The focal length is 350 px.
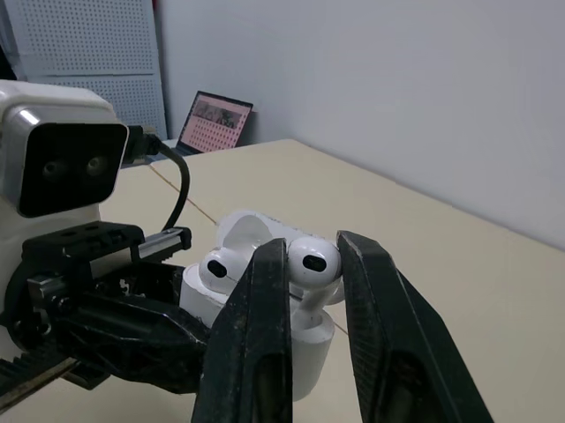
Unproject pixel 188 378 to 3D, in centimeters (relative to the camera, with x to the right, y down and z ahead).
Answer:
(-2.7, 4.7, 9.7)

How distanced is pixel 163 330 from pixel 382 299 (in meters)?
0.067

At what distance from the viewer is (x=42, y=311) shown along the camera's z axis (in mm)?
121

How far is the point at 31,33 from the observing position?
1113 millimetres

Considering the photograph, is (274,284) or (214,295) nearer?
(274,284)

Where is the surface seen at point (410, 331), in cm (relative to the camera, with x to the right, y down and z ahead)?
(2.3, 2.1, 6.1)

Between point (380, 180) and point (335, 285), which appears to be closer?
point (335, 285)

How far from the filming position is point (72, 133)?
4.79 inches

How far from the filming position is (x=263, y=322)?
0.208ft

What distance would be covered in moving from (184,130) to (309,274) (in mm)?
1203

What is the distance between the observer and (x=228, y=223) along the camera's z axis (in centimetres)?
12.0

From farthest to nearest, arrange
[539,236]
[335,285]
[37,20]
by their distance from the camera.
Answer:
[37,20], [539,236], [335,285]

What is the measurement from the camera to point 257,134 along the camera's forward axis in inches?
40.41

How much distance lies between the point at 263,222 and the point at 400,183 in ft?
2.083

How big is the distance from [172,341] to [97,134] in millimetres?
84

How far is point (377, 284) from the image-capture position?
7.0 cm

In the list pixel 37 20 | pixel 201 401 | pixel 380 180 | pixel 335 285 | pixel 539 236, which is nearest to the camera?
pixel 201 401

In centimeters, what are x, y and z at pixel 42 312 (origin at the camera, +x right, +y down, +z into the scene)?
(-8.5, 3.6, 12.1)

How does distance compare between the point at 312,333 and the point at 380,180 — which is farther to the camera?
the point at 380,180

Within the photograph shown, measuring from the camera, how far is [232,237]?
0.387 ft

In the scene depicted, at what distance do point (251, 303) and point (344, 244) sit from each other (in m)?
0.034

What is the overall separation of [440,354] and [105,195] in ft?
0.468

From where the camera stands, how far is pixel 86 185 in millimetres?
139
